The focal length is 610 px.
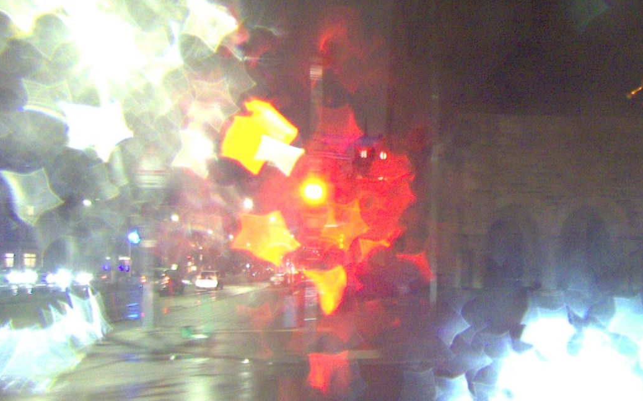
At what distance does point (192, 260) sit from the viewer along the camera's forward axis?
68.8 m

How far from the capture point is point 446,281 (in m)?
26.6

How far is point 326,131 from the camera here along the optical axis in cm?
1212

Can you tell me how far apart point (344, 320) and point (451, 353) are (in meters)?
5.47

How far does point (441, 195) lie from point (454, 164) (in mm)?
4638

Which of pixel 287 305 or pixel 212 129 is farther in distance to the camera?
pixel 212 129

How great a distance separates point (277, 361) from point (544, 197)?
14481 mm

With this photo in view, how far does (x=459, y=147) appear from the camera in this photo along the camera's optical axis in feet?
71.4

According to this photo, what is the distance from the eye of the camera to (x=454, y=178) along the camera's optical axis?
22136 millimetres

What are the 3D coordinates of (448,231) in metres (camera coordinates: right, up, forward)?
(5.66, -1.29, 26.91)

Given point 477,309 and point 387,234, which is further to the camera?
point 387,234

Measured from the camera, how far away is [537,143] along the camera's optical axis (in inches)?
858

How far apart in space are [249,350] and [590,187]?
15.2 meters

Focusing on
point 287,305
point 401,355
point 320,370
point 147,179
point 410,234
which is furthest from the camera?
point 410,234

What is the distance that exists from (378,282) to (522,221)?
313 inches

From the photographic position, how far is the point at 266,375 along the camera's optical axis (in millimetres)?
8559

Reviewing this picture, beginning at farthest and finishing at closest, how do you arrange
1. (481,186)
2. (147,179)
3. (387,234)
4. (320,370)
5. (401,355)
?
(387,234), (481,186), (147,179), (401,355), (320,370)

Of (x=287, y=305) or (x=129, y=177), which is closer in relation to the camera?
(x=287, y=305)

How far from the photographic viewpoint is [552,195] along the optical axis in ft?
71.0

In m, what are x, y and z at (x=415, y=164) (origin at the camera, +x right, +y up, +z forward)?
(4.64, 1.69, 29.77)

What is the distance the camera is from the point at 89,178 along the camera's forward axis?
621 inches

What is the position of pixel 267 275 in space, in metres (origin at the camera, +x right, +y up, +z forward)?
(-5.55, -7.42, 63.29)

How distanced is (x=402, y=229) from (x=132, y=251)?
2089 centimetres
